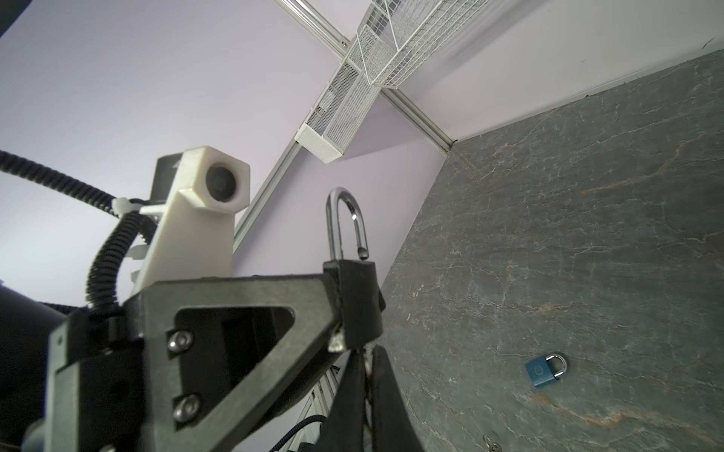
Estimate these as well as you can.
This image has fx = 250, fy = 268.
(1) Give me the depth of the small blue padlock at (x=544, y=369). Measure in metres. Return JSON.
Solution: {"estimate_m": 0.291}
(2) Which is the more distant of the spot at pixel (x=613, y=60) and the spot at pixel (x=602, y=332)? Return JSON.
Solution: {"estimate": "spot at pixel (x=613, y=60)"}
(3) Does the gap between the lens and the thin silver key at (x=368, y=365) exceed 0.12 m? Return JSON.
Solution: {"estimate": false}
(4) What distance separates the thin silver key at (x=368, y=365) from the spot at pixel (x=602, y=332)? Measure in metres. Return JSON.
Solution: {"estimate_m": 0.322}
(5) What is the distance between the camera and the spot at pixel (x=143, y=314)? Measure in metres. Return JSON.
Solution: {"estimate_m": 0.096}
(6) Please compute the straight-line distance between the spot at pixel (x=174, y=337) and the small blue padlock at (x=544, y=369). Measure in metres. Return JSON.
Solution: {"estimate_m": 0.359}
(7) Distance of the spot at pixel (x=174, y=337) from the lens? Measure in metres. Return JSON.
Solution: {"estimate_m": 0.093}
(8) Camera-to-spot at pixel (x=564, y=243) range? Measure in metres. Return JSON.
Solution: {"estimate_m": 0.353}
